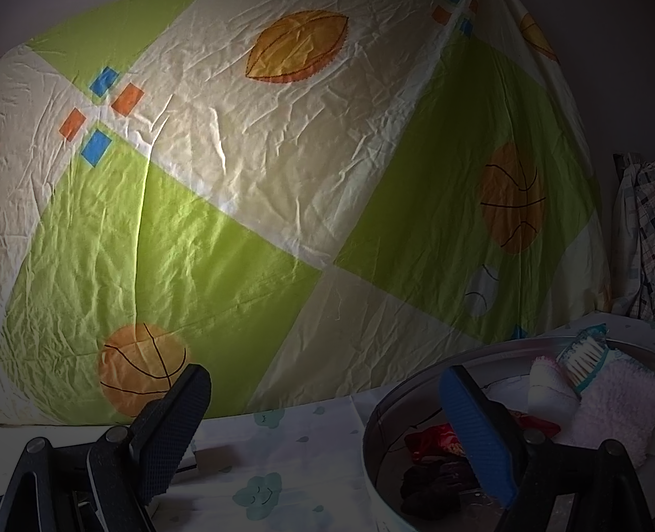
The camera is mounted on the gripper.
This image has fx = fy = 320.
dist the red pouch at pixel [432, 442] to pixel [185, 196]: 33.8 centimeters.
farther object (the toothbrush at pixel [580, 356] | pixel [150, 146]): Pixel [150, 146].
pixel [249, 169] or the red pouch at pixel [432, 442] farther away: Pixel [249, 169].
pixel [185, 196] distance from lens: 32.7 centimeters.
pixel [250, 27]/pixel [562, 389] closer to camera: Pixel [562, 389].
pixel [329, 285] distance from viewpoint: 37.8 centimeters.
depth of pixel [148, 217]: 32.1 centimeters.
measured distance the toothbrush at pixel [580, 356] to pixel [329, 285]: 28.7 centimeters.
